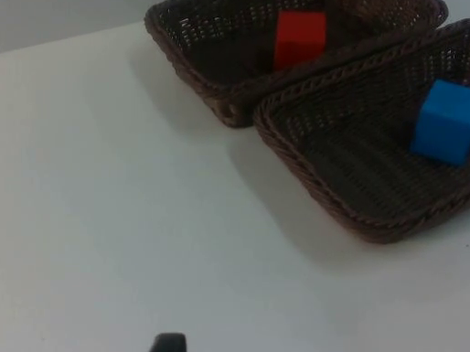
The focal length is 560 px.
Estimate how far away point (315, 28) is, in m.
0.586
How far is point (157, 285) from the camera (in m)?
0.476
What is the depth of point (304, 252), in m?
0.486
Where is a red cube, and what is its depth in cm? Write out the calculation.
Pixel: (300, 37)
Edge pixels: (275, 41), (325, 41)
Apparent span = 325 - 275 = 50 px
Physical span ≈ 5.1 cm
Distance from the camera = focal length × physical span / apparent span = 560 × 5.1 / 50 = 57.1 cm
